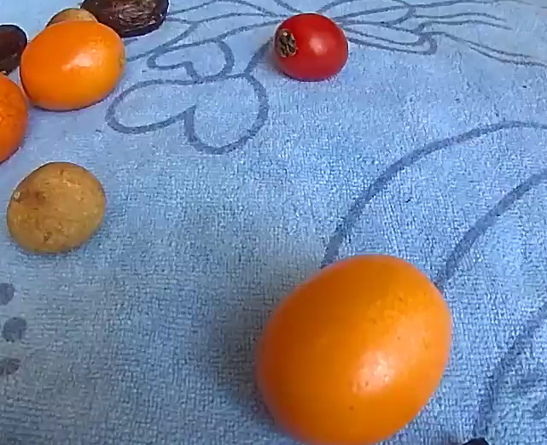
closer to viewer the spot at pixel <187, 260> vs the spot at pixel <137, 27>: spot at pixel <187, 260>
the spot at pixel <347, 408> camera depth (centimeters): 9.0
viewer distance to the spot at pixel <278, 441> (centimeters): 10.7
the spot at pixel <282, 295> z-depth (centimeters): 13.6
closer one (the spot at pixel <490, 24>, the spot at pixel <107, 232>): spot at pixel <107, 232>
